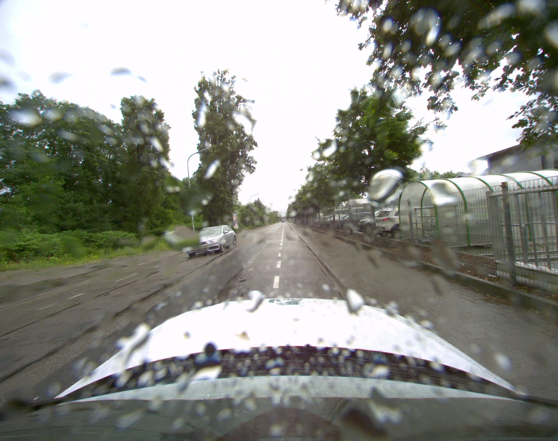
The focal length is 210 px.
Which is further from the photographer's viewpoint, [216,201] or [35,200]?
[216,201]

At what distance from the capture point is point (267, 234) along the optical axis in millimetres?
22596

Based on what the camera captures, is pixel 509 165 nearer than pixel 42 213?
Yes

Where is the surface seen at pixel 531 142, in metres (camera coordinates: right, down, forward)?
(3.52, -1.08, 2.96)

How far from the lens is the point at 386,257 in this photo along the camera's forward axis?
652 cm

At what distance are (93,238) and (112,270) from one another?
27.1 meters

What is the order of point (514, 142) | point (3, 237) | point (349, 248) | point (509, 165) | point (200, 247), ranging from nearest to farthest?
point (514, 142), point (349, 248), point (200, 247), point (3, 237), point (509, 165)

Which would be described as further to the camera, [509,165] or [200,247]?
[509,165]

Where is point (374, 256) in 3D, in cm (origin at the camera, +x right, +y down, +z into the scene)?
(297, 120, 679)

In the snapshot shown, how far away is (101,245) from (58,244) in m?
5.38

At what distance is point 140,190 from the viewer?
115 feet

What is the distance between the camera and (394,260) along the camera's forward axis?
6.03m

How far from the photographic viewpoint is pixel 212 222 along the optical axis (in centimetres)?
3549

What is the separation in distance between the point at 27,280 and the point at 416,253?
14880mm

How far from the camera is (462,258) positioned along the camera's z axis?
488cm

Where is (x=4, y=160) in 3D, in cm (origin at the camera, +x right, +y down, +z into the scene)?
(-3344, -697, 2505)

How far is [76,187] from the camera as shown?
3052 centimetres

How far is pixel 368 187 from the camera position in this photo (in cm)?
969

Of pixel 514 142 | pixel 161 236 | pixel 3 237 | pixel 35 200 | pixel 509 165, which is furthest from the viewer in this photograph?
pixel 161 236

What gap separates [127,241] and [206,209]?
11.4 meters

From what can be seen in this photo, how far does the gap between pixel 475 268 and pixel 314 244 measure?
7906 millimetres

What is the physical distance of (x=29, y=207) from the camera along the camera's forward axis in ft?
79.7

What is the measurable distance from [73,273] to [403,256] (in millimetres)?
13277
